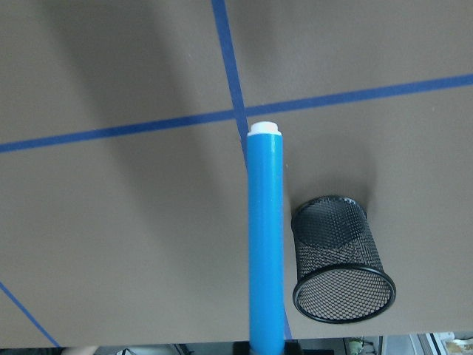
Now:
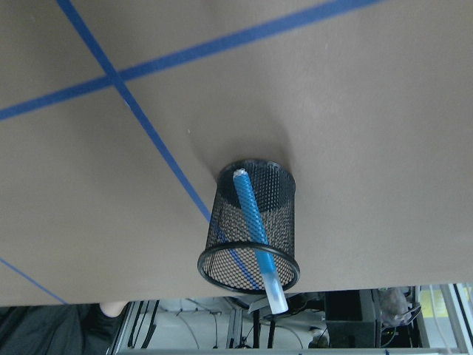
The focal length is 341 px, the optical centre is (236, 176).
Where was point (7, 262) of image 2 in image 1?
[14, 294]
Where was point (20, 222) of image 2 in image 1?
[59, 247]
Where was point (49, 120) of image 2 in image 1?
[153, 144]
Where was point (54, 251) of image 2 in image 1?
[80, 283]
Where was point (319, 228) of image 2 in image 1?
hidden
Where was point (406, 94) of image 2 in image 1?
out of view
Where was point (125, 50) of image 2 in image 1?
[261, 90]
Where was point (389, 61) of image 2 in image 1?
out of view
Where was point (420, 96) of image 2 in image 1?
out of view
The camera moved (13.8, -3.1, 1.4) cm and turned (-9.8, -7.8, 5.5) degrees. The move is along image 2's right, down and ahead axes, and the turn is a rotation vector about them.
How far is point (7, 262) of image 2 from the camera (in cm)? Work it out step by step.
In image 1: (14, 294)
Lens distortion: small
Corrected for the turn = (14, 294) rotated by (9.8, 7.8, -5.5) degrees = (91, 242)
Parallax in x = 91 - 7 = 84 px
Pixels from centre = 91 - 236 = -145 px
Depth = (focal length * move right - pixels from centre * move ahead) / parallax = (341 * 13.8 - (-145) * 1.4) / 84 = (4705.8 - (-203)) / 84 = 4908.8 / 84 = 58.4 cm
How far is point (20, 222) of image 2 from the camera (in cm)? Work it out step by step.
In image 1: (59, 247)
Lens distortion: small
Corrected for the turn = (59, 247) rotated by (9.8, 7.8, -5.5) degrees = (122, 199)
Parallax in x = 122 - 20 = 102 px
Pixels from centre = 122 - 236 = -114 px
Depth = (focal length * move right - pixels from centre * move ahead) / parallax = (341 * 13.8 - (-114) * 1.4) / 102 = (4705.8 - (-159.6)) / 102 = 4865.4 / 102 = 47.7 cm
